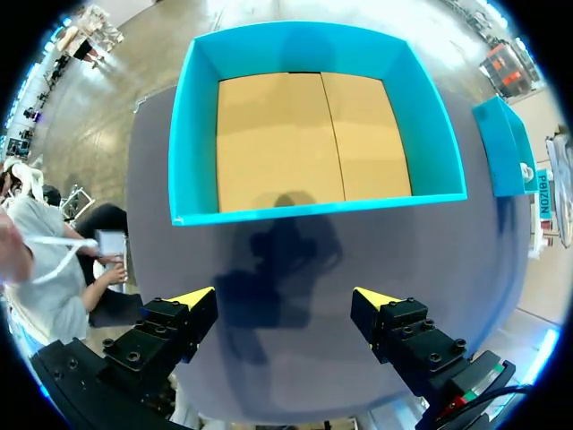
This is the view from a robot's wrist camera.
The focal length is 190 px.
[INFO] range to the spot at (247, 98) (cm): 30.2
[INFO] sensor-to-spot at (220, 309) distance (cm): 31.3
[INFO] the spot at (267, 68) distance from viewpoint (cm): 28.4
